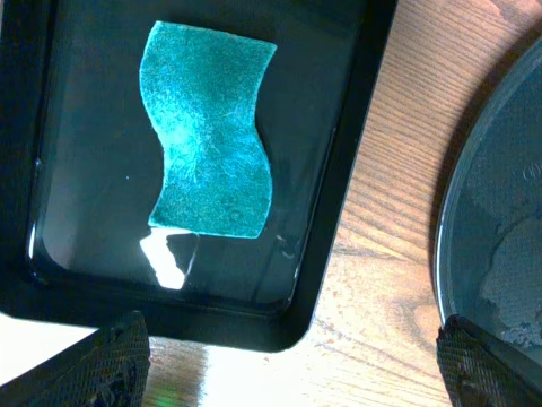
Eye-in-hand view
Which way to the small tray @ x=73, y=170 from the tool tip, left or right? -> Left
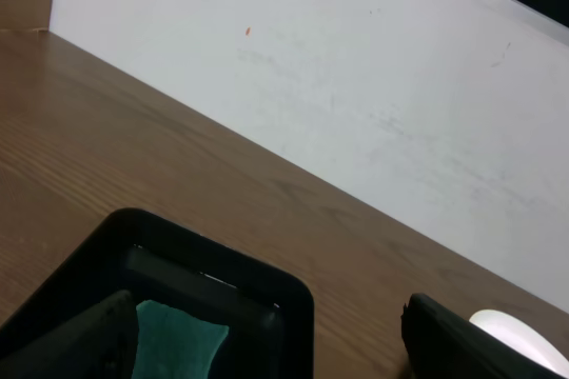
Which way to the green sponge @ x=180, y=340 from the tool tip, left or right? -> Left
